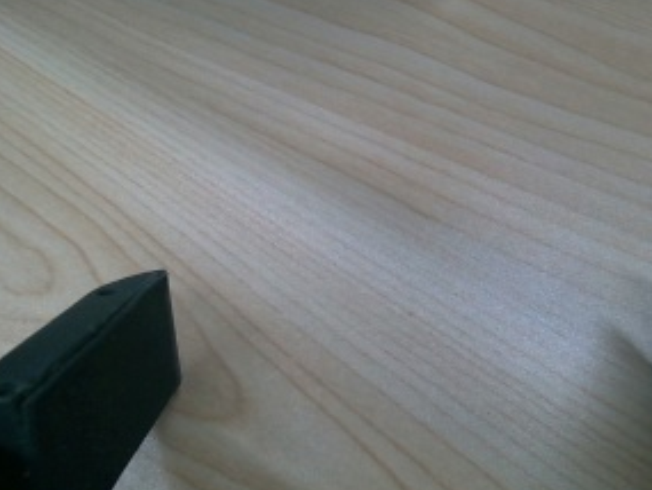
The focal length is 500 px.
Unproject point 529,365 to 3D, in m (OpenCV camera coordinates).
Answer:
(0.040, 0.023, 0.093)

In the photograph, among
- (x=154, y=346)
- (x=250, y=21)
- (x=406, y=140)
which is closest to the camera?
(x=154, y=346)

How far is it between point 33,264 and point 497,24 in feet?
0.434

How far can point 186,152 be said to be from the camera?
0.124 m

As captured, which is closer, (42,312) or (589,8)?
(42,312)

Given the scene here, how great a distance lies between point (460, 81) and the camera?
0.420 feet

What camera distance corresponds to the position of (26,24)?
0.494ft

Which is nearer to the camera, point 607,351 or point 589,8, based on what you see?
point 607,351

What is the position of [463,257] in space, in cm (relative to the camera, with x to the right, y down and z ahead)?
(3.0, 0.3, 10.5)

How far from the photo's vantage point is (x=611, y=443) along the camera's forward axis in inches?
3.36

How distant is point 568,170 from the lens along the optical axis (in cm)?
11.3

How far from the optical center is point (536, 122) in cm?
12.0

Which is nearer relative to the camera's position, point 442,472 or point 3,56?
point 442,472

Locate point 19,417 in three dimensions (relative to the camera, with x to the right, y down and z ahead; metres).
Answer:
(-0.030, 0.017, 0.052)

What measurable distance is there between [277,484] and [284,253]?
0.046 m

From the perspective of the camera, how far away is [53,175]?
0.124 metres

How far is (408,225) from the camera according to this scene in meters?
0.110

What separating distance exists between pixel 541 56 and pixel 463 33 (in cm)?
2.2

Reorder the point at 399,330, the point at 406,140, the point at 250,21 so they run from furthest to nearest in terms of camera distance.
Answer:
the point at 250,21 → the point at 406,140 → the point at 399,330

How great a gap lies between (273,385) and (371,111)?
7.1 centimetres

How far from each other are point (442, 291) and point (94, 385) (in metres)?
0.066

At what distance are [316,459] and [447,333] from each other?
3.4cm

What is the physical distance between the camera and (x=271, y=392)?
0.313 ft
